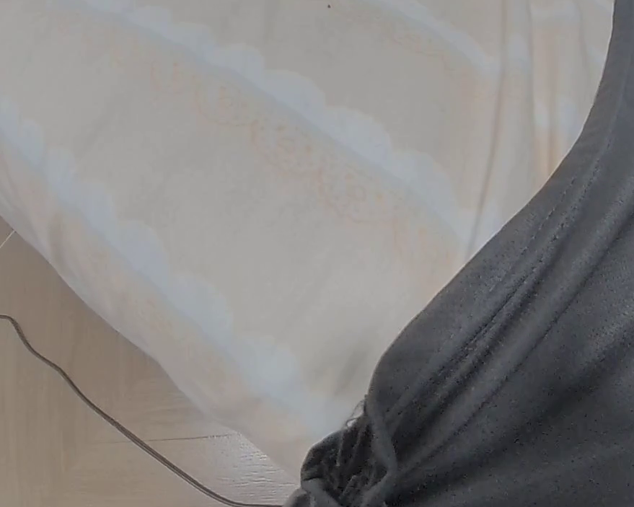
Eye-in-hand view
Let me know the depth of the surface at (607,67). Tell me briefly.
Around 14.8 cm.
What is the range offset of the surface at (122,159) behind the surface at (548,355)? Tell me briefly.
Something like 2.4 cm.
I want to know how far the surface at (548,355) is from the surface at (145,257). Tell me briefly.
That's roughly 13.7 cm.
